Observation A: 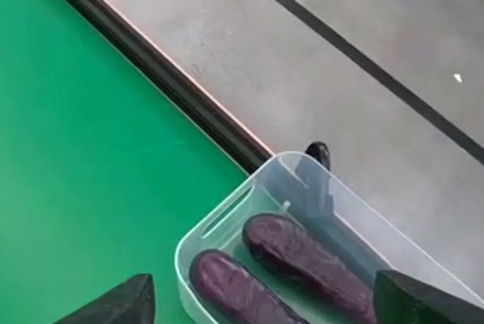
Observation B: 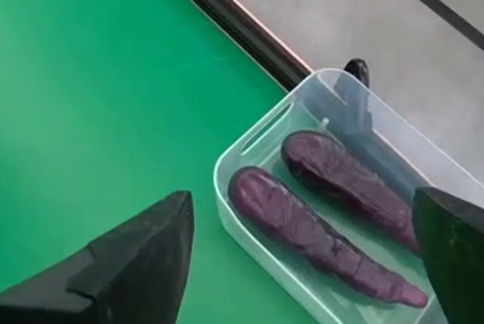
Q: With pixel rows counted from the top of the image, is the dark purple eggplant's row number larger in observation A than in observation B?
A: yes
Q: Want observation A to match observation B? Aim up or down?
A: down
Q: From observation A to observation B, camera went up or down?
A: down
